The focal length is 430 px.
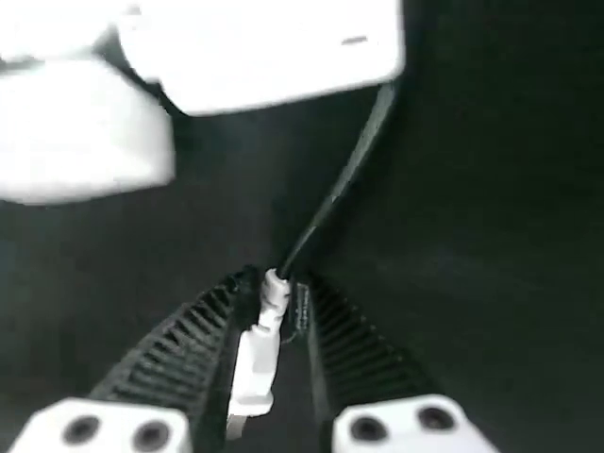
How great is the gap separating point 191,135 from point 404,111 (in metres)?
0.059

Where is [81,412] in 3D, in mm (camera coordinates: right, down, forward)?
(-38, 34, 76)

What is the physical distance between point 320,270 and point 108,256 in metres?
0.071

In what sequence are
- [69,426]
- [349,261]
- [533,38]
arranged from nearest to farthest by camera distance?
[69,426], [533,38], [349,261]

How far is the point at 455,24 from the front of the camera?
0.101 metres

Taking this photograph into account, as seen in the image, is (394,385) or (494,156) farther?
(494,156)

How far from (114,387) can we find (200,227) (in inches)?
2.33

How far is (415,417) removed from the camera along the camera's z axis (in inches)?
3.03

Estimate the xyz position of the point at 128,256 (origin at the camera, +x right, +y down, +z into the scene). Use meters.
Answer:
(-0.056, 0.012, 0.143)

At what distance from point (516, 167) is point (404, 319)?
58 millimetres

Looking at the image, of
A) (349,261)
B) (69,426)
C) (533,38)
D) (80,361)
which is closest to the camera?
(69,426)

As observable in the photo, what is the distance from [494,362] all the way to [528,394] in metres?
0.019

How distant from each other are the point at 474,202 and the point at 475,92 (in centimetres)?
3.0

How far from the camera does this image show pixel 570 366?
0.140m

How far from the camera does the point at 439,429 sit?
0.251ft

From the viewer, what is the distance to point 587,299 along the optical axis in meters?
0.129

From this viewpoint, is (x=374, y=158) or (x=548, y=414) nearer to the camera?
(x=374, y=158)

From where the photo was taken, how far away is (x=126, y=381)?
0.086 meters

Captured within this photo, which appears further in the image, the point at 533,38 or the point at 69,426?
the point at 533,38

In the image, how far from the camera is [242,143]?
4.75 inches

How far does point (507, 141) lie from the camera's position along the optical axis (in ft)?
0.367

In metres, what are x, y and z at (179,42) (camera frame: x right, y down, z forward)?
(-0.025, -0.038, 0.092)

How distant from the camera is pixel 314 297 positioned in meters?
0.116
